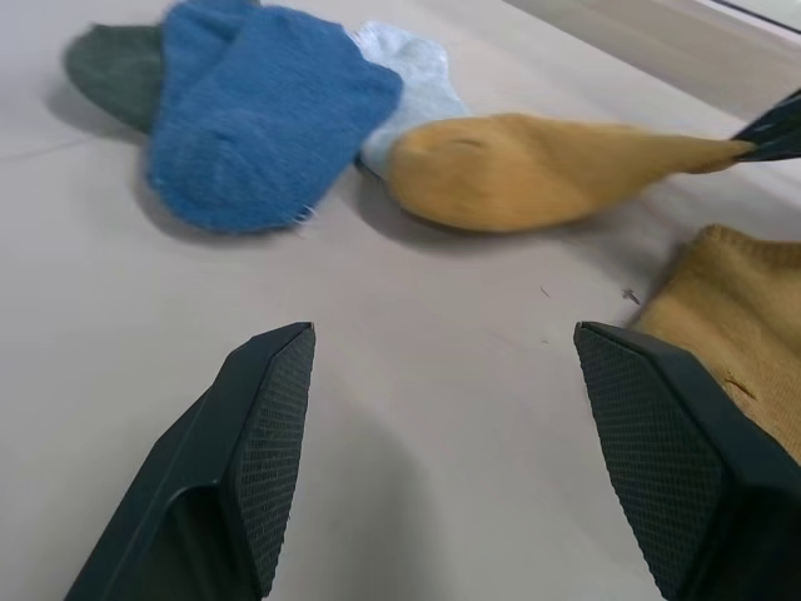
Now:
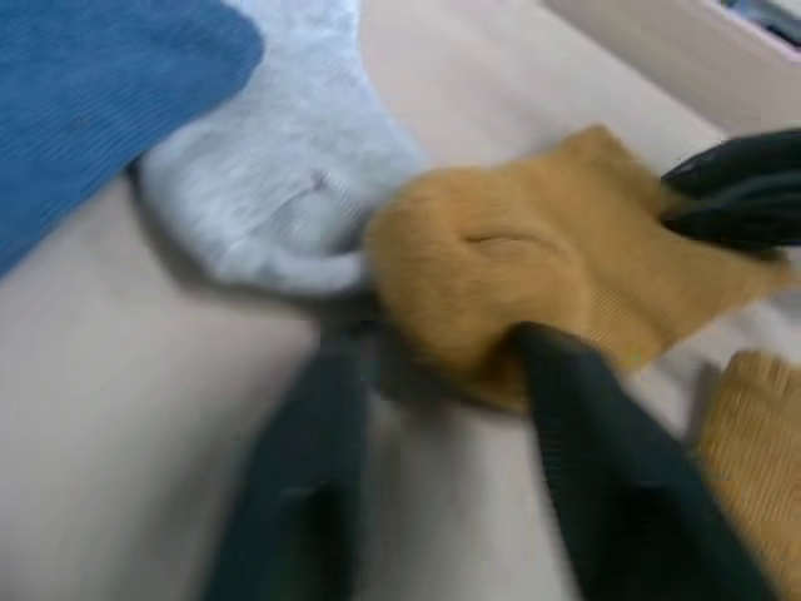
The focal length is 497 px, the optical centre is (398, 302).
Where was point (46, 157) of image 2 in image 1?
[331, 145]
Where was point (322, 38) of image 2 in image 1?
[428, 78]
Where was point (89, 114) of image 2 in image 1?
[340, 126]
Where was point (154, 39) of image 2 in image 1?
[355, 88]
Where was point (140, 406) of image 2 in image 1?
[388, 248]
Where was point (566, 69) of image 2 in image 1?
[593, 78]
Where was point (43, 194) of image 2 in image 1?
[335, 160]
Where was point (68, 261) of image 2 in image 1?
[339, 194]
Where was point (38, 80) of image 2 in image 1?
[317, 113]
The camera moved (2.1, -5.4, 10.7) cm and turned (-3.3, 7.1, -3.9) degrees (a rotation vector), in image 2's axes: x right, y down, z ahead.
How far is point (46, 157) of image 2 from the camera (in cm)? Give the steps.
Match in image 1: (331, 145)
Lens distortion: small
Corrected for the turn = (331, 145) rotated by (3.3, -7.1, 3.9) degrees = (277, 102)
Shift in x = 277 - 46 = 231 px
Pixels from centre = 277 - 398 = -121 px
Depth = (focal length * move right - pixels from centre * move ahead) / shift = (497 * 2.1 - (-121) * 10.7) / 231 = (1043.7 - (-1294.7)) / 231 = 2338.4 / 231 = 10.1 cm
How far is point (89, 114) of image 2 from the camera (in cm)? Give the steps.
Match in image 1: (340, 126)
Lens distortion: small
Corrected for the turn = (340, 126) rotated by (3.3, -7.1, 3.9) degrees = (288, 83)
Shift in x = 288 - 89 = 199 px
Pixels from centre = 288 - 398 = -110 px
Depth = (focal length * move right - pixels from centre * move ahead) / shift = (497 * 2.1 - (-110) * 10.7) / 199 = (1043.7 - (-1177)) / 199 = 2220.7 / 199 = 11.2 cm
